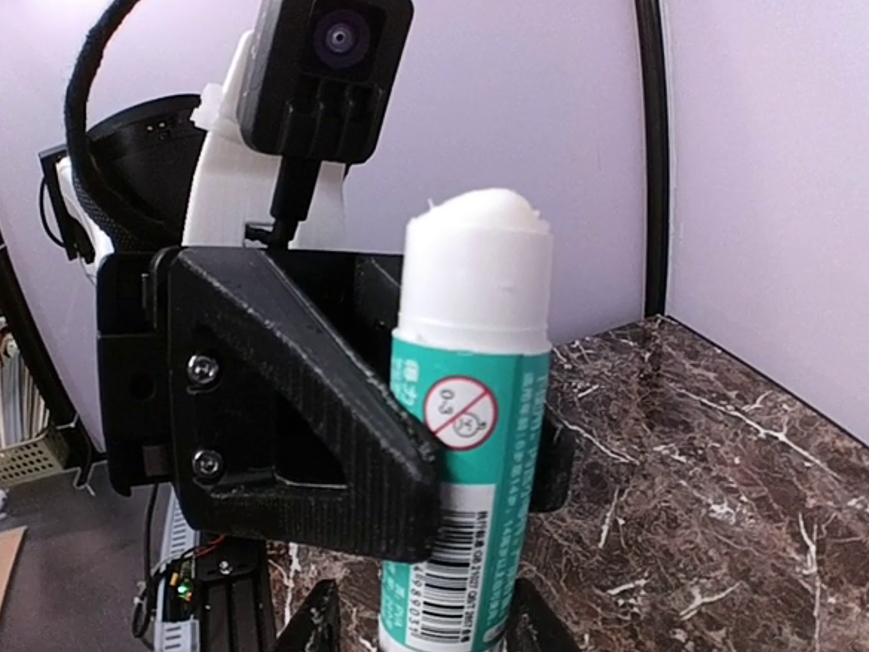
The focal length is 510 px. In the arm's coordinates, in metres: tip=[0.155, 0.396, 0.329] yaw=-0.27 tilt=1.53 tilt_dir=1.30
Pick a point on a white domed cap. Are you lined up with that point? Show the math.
White domed cap: at (476, 275)
Spot straight below the gripper: (423, 601)
Error right in the image: about 0.014 m
Error up in the image: about 0.001 m
Image right, in the arm's axes = (cos(yaw), sin(yaw)) = (cos(-0.27), sin(-0.27)) = (0.964, -0.267)
Image up, in the arm's axes = (-sin(yaw), cos(yaw)) = (0.267, 0.964)
Move = error right * image right + error up * image up = 0.014 * (0.964, -0.267) + 0.001 * (0.267, 0.964) = (0.014, -0.003) m
Goal = tip + move = (0.155, 0.396) + (0.014, -0.003) = (0.169, 0.393) m
Length of the move = sqrt(0.014^2 + (-0.003)^2) = 0.014 m
Lined up (within 0.02 m)? 0.014 < 0.02, so yes
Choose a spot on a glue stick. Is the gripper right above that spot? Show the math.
Glue stick: at (470, 340)
Spot straight below the gripper: (423, 601)
Error right in the image: about 0.012 m
Error up in the image: about -0.002 m
Image right, in the arm's axes = (cos(yaw), sin(yaw)) = (cos(-0.27), sin(-0.27)) = (0.964, -0.267)
Image up, in the arm's axes = (-sin(yaw), cos(yaw)) = (0.267, 0.964)
Move = error right * image right + error up * image up = 0.012 * (0.964, -0.267) + (-0.002) * (0.267, 0.964) = (0.011, -0.005) m
Goal = tip + move = (0.155, 0.396) + (0.011, -0.005) = (0.166, 0.391) m
Length of the move = sqrt(0.011^2 + (-0.005)^2) = 0.012 m
Lined up (within 0.02 m)? 0.012 < 0.02, so yes
